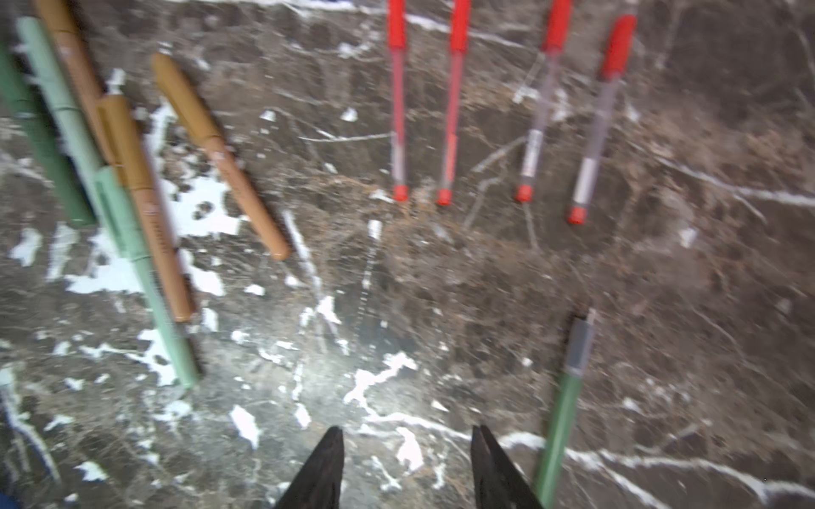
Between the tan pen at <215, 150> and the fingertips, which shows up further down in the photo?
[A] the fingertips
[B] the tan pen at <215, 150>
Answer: A
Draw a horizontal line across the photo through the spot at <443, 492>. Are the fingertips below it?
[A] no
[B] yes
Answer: A
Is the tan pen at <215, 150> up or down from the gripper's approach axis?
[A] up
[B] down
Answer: A
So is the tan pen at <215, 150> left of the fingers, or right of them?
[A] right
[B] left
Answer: B
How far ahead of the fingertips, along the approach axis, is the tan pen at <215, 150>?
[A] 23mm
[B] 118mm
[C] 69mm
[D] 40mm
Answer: B
